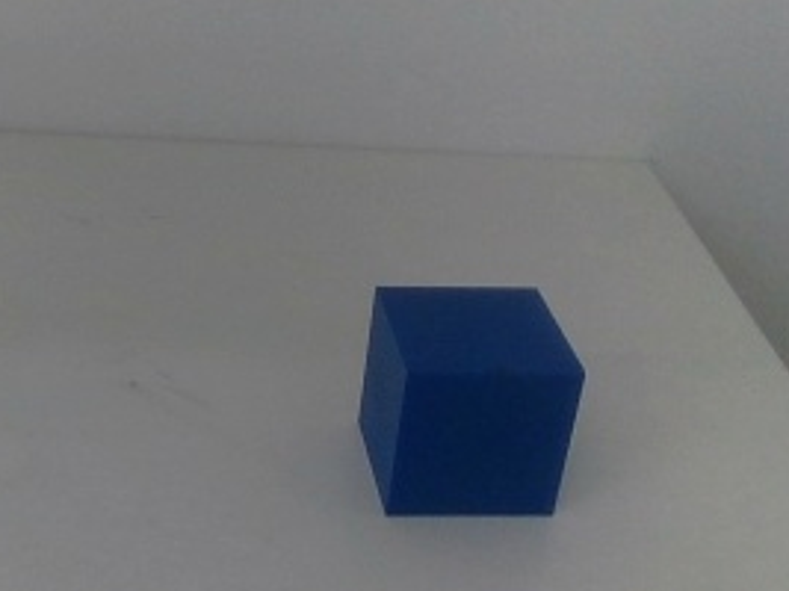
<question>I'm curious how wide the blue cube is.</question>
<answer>approximately 6.4 cm</answer>
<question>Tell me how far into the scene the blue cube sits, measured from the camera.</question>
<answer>approximately 37.6 cm</answer>
